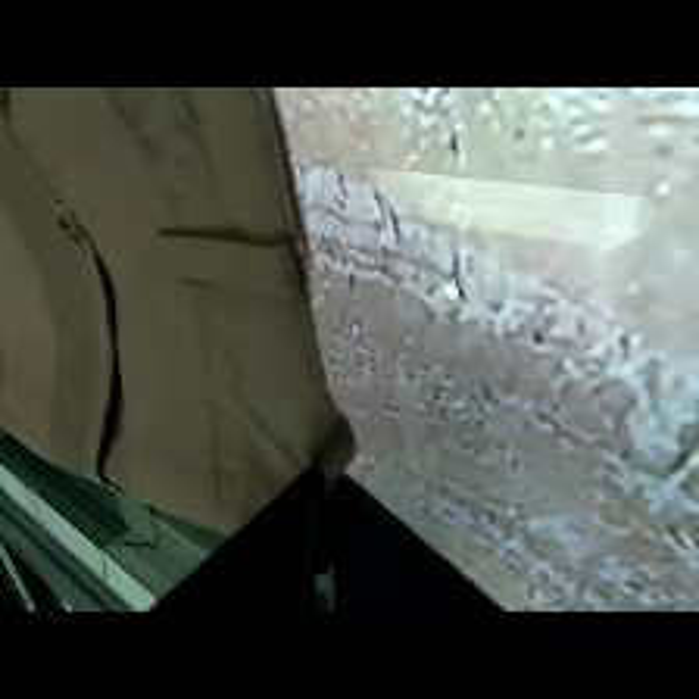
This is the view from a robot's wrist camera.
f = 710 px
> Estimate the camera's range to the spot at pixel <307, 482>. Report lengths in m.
approximately 0.16 meters
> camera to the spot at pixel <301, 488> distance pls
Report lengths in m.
approximately 0.15 meters
